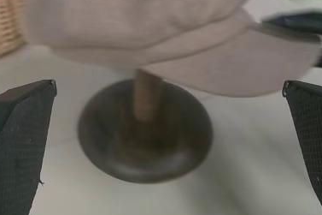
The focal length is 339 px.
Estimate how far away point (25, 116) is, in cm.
8.0
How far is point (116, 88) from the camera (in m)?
0.398
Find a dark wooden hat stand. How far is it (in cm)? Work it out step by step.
Position in the image: (144, 131)
Opposite edges: (84, 106), (206, 157)
Apparent size = sqrt((206 - 84)^2 + (157 - 106)^2) = 132 px
Actual size: about 14.5 cm
Distance from the camera = focal length * actual size / apparent size = 339 * 14.5 / 132 = 37.2 cm
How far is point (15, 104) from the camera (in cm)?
7.6
